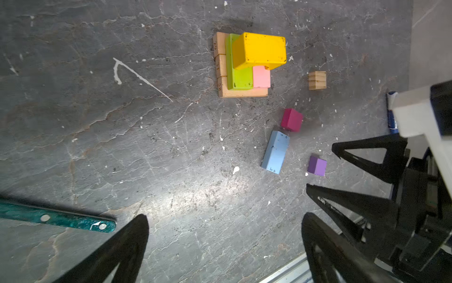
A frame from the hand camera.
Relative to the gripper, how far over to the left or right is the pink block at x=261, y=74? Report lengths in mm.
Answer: Right 50 mm.
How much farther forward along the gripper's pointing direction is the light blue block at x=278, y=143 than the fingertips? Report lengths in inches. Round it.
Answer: 6 in.
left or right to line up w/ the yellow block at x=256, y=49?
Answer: Right.
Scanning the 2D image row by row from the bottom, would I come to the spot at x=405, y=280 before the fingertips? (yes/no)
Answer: Yes.
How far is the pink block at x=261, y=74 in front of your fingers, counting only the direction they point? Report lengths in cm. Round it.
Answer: 16 cm.
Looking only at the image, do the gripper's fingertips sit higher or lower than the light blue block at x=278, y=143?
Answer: Lower.
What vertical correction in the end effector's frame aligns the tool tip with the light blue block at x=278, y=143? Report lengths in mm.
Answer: Down 38 mm.
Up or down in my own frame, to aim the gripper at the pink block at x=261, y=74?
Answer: Up.
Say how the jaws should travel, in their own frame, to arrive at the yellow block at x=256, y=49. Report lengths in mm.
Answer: Right 36 mm, up 87 mm and forward 129 mm.
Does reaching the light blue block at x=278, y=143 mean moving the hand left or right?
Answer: Right.
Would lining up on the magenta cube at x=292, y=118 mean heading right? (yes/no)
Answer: Yes.
